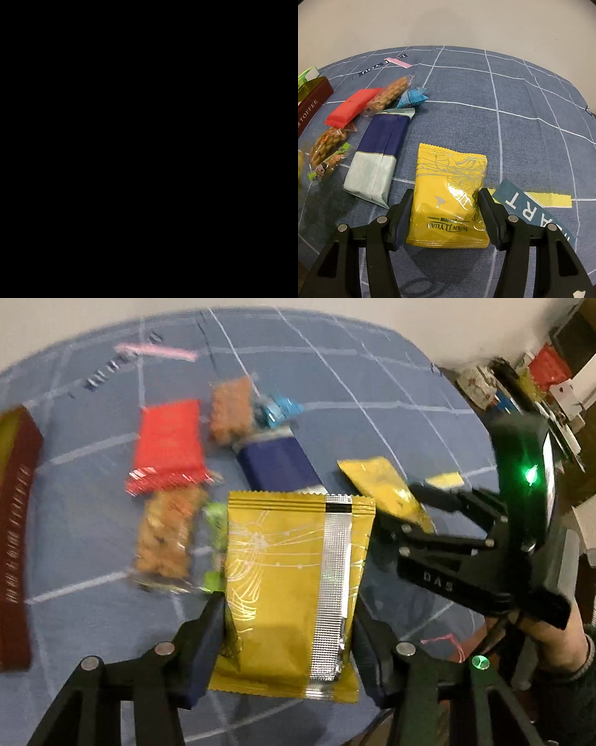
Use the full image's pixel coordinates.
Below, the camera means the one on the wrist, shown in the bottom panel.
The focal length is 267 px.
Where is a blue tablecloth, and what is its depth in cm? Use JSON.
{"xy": [86, 495], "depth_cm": 17.8}
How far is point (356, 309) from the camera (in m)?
0.43
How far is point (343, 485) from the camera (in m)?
0.24
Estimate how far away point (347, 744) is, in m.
0.15
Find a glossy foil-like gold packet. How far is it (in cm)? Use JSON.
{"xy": [289, 595], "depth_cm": 10.1}
